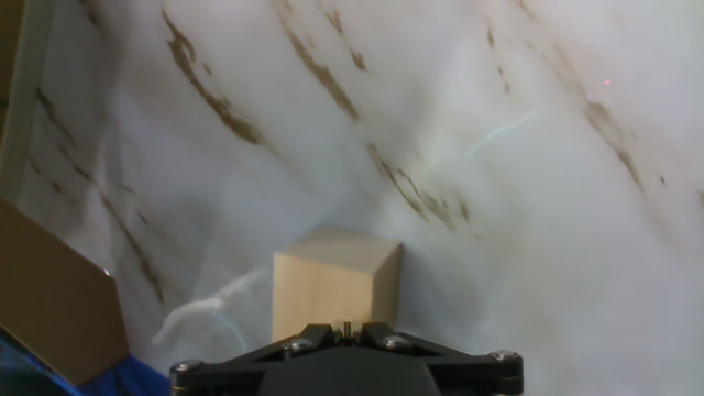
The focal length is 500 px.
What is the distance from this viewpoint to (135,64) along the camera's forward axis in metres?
0.358

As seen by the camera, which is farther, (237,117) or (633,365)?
(237,117)

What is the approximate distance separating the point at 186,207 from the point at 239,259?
0.056 meters

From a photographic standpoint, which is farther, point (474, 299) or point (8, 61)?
point (8, 61)

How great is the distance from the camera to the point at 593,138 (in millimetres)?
260

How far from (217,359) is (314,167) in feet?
0.585

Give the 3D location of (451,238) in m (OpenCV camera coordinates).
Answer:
(0.058, 0.027, 0.299)

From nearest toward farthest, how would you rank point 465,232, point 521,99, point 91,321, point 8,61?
point 521,99 < point 465,232 < point 8,61 < point 91,321

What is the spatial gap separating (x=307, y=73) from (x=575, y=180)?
16.9cm

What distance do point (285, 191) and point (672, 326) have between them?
0.238 meters

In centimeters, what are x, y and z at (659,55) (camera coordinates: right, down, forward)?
(14.8, -6.7, 24.2)

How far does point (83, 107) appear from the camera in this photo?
385mm

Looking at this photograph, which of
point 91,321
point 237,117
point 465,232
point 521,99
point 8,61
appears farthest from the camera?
point 91,321

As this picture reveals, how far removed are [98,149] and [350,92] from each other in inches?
8.48

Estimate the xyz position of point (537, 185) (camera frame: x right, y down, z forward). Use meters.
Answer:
(0.100, -0.004, 0.275)

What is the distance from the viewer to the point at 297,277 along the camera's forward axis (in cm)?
27.6

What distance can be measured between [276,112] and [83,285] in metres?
0.209

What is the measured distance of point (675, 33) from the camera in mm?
238

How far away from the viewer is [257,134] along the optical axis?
33.4cm

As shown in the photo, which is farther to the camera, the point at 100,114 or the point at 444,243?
the point at 100,114

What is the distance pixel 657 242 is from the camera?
0.850ft

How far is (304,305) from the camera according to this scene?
278mm

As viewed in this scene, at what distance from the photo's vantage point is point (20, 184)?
16.78 inches
